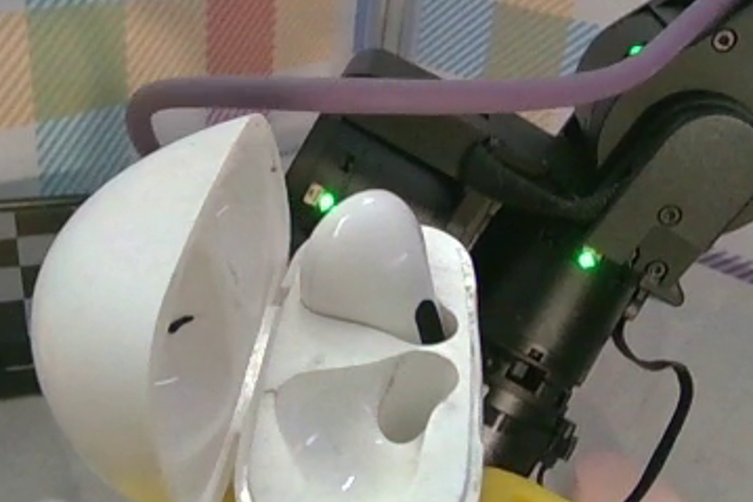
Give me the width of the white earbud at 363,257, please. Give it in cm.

The white earbud at 363,257: about 1.3 cm.

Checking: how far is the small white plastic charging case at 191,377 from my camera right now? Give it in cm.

Roughly 6.5 cm.

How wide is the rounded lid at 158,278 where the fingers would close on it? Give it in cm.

Just about 2.1 cm.

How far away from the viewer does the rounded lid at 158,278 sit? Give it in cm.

It's roughly 6.2 cm from the lens.

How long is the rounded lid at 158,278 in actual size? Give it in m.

0.033 m end to end.

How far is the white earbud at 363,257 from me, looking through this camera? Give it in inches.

The depth is 3.1 in.

